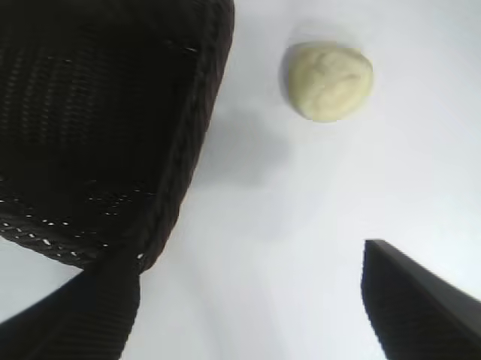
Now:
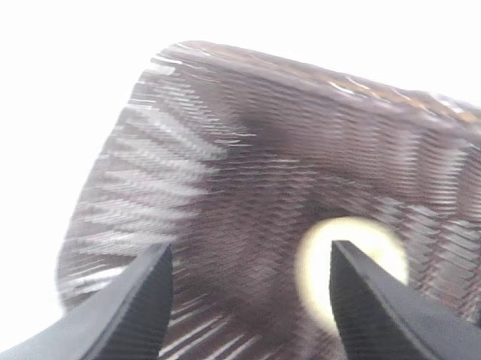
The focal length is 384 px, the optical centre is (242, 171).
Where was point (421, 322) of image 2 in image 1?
on the gripper
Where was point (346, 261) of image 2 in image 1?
on the gripper
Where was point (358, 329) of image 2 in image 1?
on the gripper
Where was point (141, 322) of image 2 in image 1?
on the gripper
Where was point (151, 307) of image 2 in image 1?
on the gripper
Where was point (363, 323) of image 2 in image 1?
on the gripper
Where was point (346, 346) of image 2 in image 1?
on the gripper
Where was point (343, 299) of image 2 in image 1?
on the gripper
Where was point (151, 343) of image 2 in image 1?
on the gripper
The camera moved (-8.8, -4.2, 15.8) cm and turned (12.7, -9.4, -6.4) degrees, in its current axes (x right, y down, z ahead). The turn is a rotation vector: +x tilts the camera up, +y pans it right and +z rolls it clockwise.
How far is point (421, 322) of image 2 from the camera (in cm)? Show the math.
Match in image 1: it moves with the camera, so can't triangulate
Depth ≈ 7.4 cm
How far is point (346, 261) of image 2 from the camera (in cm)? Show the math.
Match in image 1: it moves with the camera, so can't triangulate
Depth ≈ 10.1 cm
